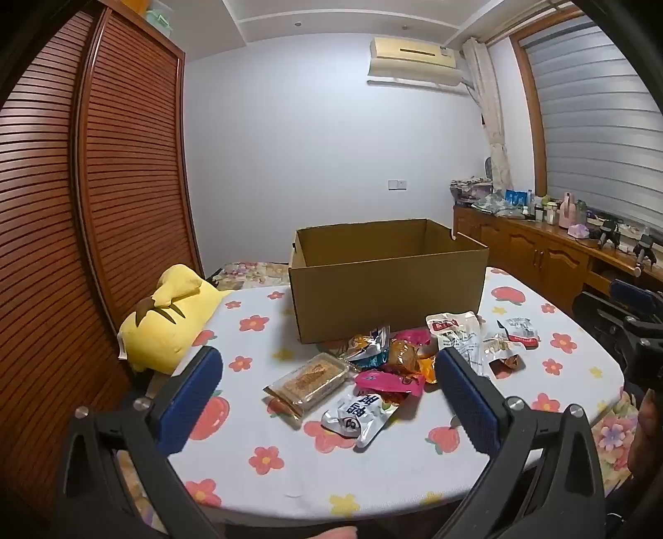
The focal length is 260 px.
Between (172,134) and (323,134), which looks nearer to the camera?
(172,134)

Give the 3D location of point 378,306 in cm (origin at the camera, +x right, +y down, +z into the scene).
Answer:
(7.3, 4.5, 36.3)

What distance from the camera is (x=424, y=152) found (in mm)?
2005

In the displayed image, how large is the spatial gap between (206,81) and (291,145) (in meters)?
1.111

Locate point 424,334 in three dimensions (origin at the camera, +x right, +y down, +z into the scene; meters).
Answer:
(0.129, 0.080, 0.322)

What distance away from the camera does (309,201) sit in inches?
84.14

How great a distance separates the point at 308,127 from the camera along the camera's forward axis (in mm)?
1896

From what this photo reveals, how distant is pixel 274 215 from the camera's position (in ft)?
7.095

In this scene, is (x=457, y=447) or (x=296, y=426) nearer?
(x=457, y=447)

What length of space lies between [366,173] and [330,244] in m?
1.748

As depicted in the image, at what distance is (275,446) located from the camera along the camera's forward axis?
21.3cm

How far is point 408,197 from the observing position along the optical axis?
216.4 centimetres

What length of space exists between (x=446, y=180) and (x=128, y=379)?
2.634 metres

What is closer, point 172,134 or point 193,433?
point 193,433

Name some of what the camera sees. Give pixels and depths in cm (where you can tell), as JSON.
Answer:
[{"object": "open cardboard box", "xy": [388, 290], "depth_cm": 35.3}, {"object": "slatted wardrobe", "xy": [83, 207]}, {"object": "yellow plush toy", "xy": [165, 318], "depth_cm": 56.3}, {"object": "clear-wrapped biscuit bar", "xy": [309, 382]}, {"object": "red label", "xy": [446, 325], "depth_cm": 30.0}, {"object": "pink packet", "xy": [390, 379], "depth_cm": 26.1}]

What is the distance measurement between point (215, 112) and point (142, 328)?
2108mm

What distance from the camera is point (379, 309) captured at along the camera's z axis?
1.199 ft

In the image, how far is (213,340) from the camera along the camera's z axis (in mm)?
395
